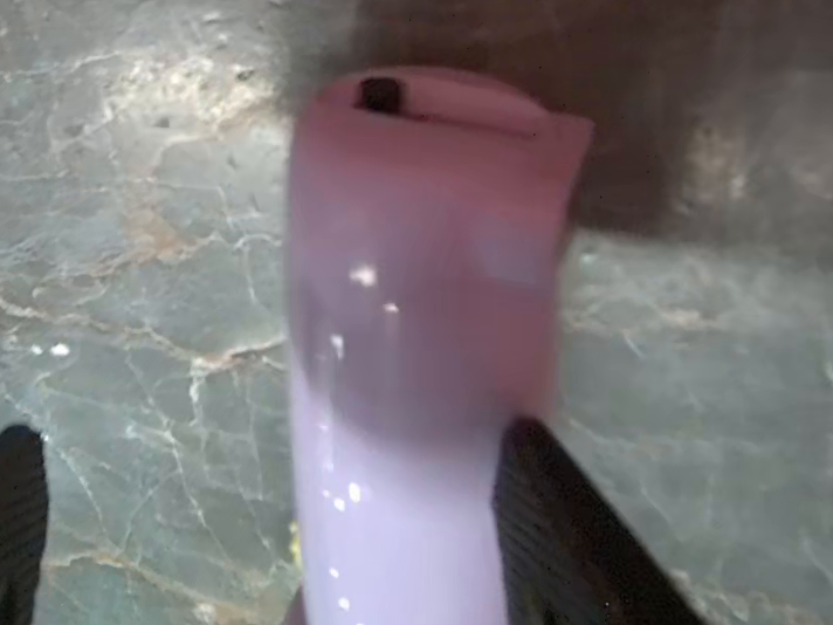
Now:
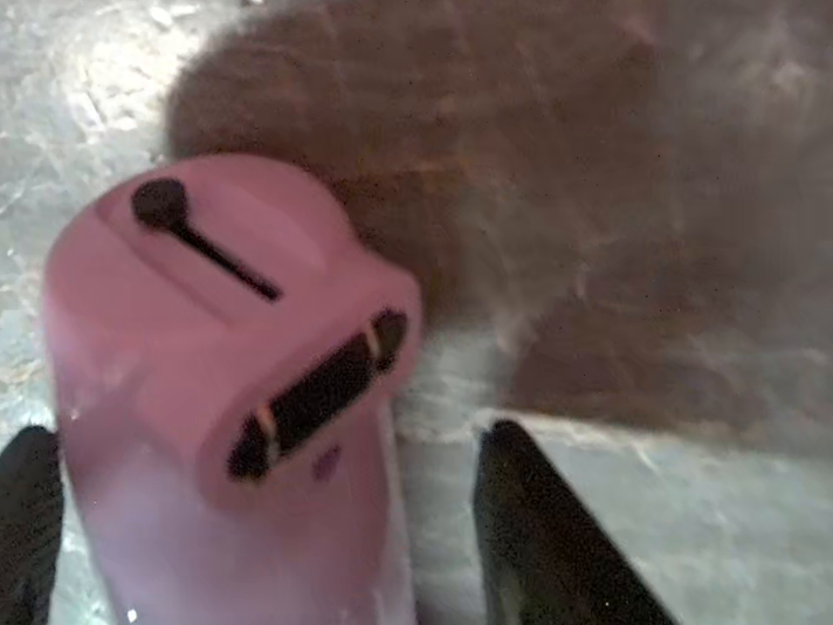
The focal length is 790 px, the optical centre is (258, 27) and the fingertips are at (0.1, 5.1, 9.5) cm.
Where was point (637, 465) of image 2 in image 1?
[624, 350]
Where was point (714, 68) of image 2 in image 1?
[689, 6]
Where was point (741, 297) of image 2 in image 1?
[710, 201]
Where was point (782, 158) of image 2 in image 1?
[741, 82]
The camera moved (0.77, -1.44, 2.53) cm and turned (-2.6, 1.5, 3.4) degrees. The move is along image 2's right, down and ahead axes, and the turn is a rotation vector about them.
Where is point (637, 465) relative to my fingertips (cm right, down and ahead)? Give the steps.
In image 1: (624, 350)
Lens distortion: small
Without the rotation = (624, 350) rotated by (2.6, -1.5, -3.4) degrees = (610, 285)
Shift in y = 285 - 465 = -180 px
Pixels from centre = 285 - 27 = 258 px
Depth = (focal length * move down - pixels from centre * move ahead) / shift = (790 * (-1.44) - 258 * 2.53) / (-180) = (-1137.6 - 652.74) / (-180) = -1790.34 / (-180) = 9.9 cm
Right of the camera: about 4.8 cm
Down from the camera: about 5.1 cm
From the fingertips = (right, down, depth) - fingertips = (4.8, 5.1, 9.9) - (0.1, 5.1, 9.5) = (4.7, 0.0, 0.4) cm
Between the fingers? maybe
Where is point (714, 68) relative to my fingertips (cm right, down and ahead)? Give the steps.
In image 1: (689, 6)
Lens distortion: small
Without the rotation = (689, 6) rotated by (2.6, -1.5, -3.4) degrees = (661, -54)
Shift in y = -54 - 68 = -122 px
Pixels from centre = -54 - 27 = -81 px
Depth = (focal length * move down - pixels from centre * move ahead) / shift = (790 * (-1.44) - (-81) * 2.53) / (-122) = (-1137.6 - (-204.93)) / (-122) = -932.67 / (-122) = 7.6 cm
Right of the camera = (x - centre x) * depth / focal length = (714 - 258) * 7.6 / 790 = 4.4 cm
Down from the camera = (y - centre y) * depth / focal length = (68 - 27) * 7.6 / 790 = 0.4 cm
From the fingertips = (right, down, depth) - fingertips = (4.4, 0.4, 7.6) - (0.1, 5.1, 9.5) = (4.3, -4.7, -1.9) cm
Between the fingers? no
